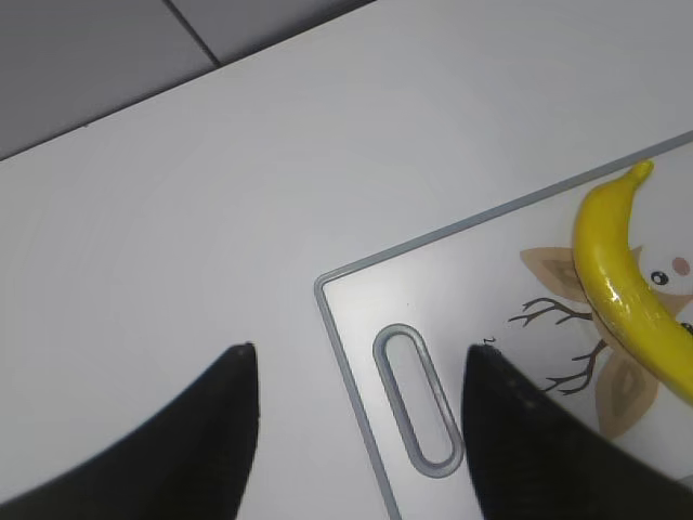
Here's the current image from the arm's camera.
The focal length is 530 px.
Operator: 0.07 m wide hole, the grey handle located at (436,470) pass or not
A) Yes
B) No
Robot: A
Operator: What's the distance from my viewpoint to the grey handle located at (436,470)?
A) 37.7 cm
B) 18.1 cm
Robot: A
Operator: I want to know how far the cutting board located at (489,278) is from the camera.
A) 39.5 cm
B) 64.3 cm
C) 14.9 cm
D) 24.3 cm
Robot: A
